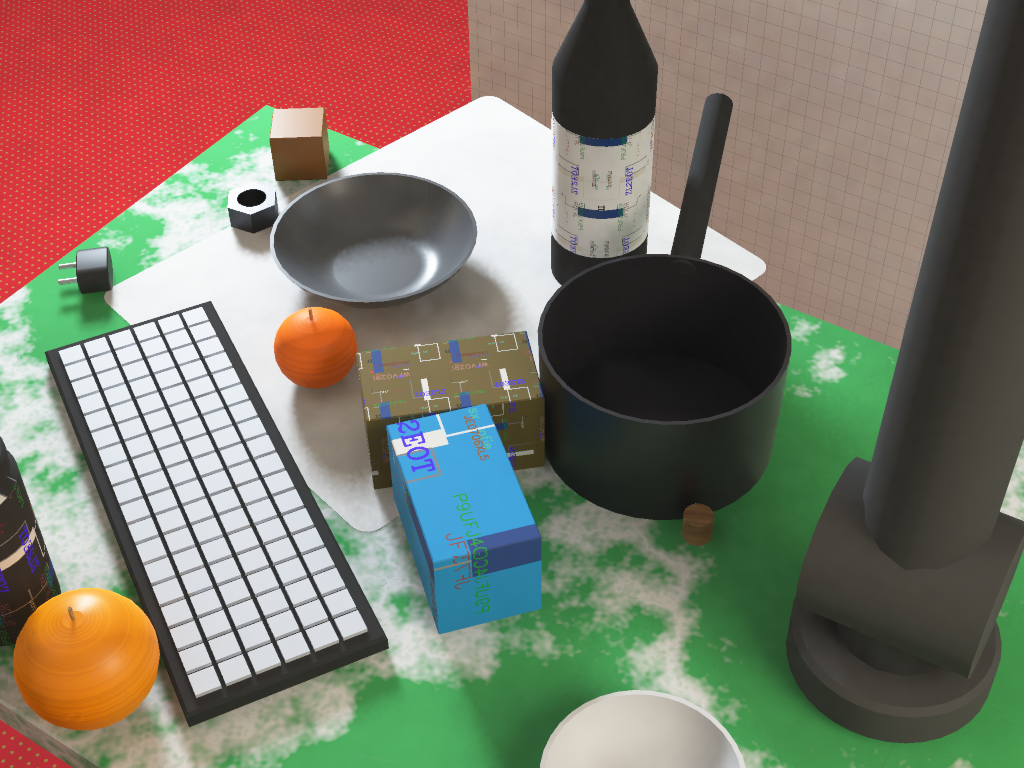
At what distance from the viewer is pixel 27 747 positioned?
66.99 inches

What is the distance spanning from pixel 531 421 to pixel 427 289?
0.556 feet

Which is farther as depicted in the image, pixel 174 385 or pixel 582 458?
pixel 174 385

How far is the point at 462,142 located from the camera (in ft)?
4.42

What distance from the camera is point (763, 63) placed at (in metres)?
1.48

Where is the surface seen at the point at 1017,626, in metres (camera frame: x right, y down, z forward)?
(0.320, 0.153, 0.964)

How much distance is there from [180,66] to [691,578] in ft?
6.45

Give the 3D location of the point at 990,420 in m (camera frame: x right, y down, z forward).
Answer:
(0.241, 0.018, 0.767)

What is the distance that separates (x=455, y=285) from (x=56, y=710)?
1.568 ft

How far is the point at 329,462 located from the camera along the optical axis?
1073 millimetres

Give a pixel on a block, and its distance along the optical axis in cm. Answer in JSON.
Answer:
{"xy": [299, 144], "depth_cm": 128.4}

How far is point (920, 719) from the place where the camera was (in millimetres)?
883

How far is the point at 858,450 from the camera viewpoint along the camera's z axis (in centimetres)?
107.5

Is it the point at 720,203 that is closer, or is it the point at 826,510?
the point at 826,510

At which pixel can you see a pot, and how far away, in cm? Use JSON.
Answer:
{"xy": [664, 367], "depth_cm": 113.2}

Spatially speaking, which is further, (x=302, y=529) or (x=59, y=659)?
(x=302, y=529)

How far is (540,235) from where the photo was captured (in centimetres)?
125.2

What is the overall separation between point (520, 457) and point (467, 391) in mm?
66

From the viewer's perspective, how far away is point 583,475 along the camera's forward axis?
102.9 cm
